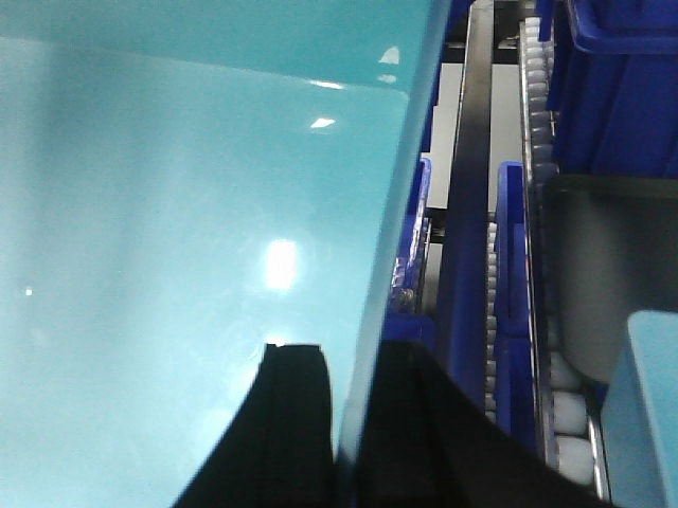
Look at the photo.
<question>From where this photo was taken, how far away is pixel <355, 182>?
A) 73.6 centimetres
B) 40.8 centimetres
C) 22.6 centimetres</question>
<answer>C</answer>
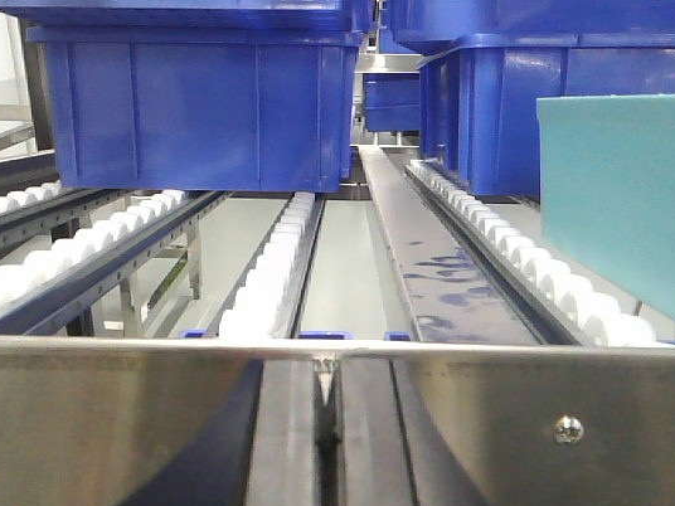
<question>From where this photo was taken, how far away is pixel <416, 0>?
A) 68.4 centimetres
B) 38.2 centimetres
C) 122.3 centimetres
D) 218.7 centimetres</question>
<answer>A</answer>
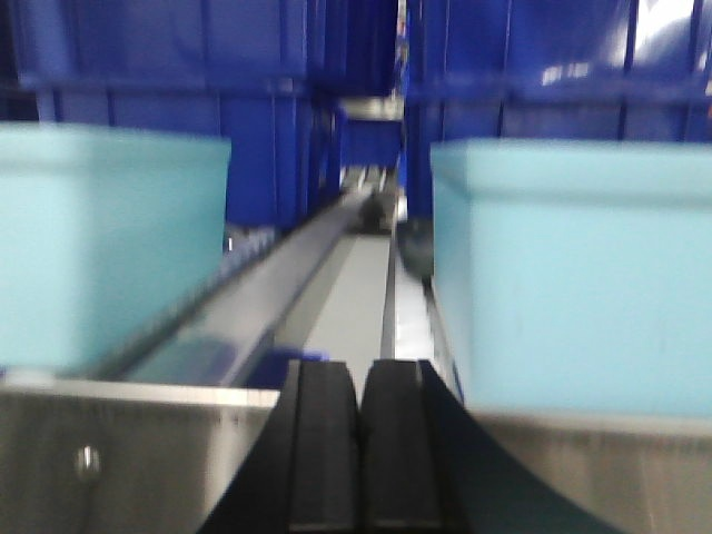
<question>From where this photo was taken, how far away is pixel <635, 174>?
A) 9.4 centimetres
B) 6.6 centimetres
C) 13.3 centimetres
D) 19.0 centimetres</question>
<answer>D</answer>
